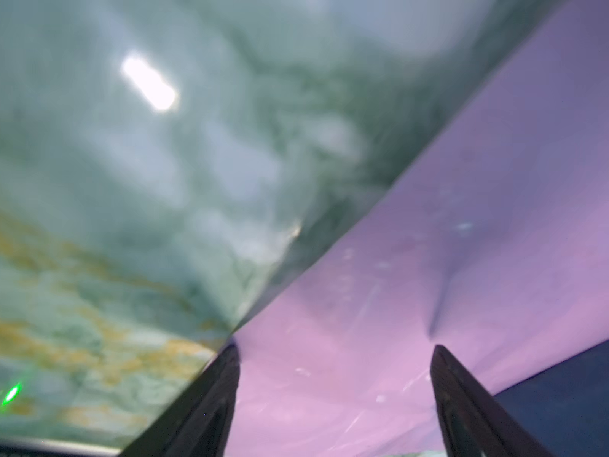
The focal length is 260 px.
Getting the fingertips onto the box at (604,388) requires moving 154 millimetres to the right, 62 millimetres down and 24 millimetres forward.
